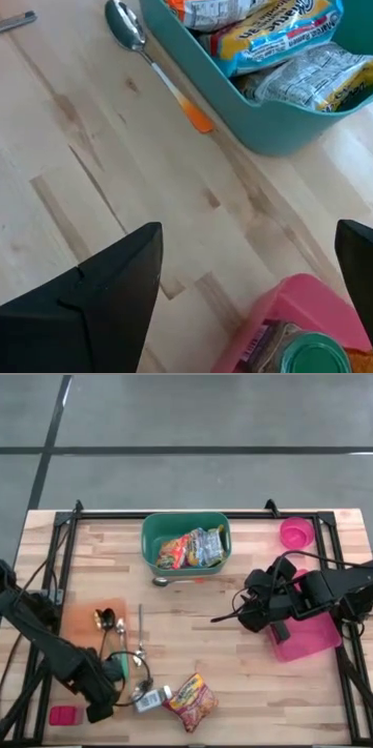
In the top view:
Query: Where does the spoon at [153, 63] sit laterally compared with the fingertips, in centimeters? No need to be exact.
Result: left by 9 centimeters
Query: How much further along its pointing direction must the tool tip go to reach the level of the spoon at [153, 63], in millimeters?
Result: 287 millimeters
